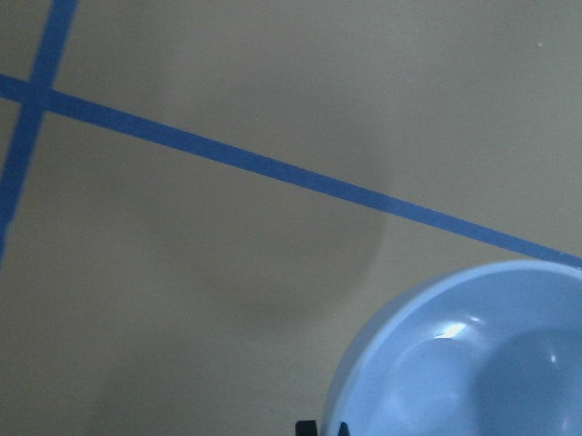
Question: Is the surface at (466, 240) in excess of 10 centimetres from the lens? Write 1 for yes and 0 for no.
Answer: 1

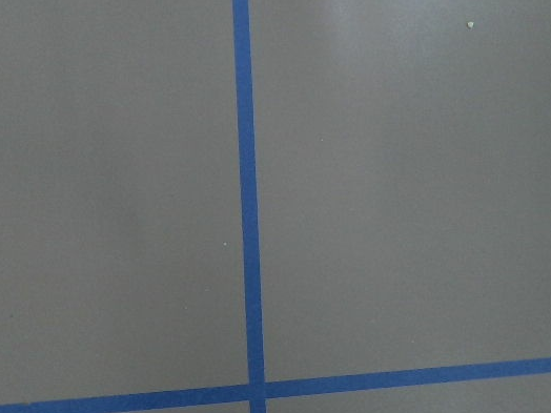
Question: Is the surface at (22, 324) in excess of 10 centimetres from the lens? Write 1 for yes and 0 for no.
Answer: 1

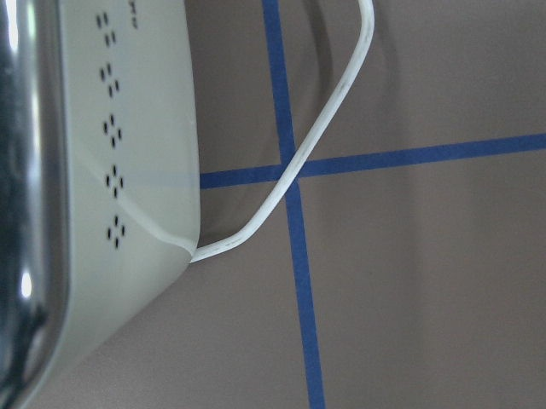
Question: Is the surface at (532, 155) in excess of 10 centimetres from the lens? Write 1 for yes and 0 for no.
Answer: 1

